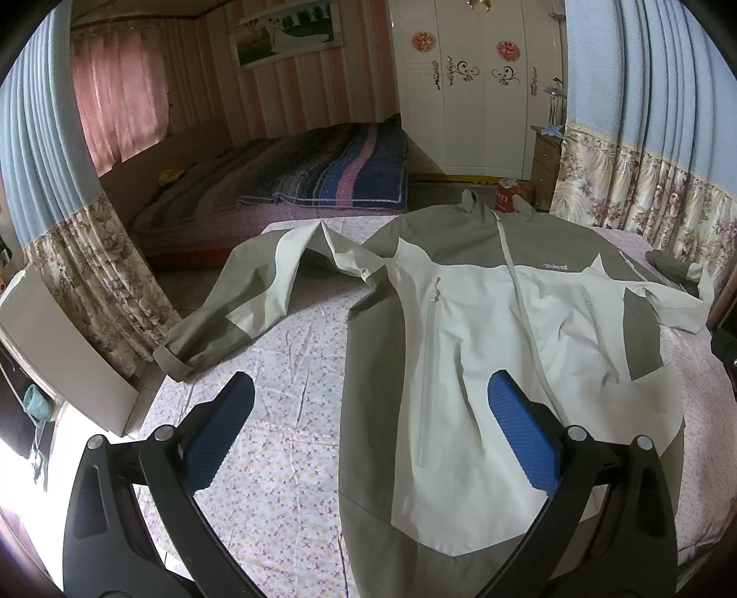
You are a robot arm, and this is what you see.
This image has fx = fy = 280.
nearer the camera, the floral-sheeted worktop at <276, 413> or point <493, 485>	point <493, 485>
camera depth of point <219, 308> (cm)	37.8
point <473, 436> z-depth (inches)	9.8
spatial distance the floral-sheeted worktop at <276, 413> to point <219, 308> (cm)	17.8
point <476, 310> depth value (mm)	383
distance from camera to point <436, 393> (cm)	29.0
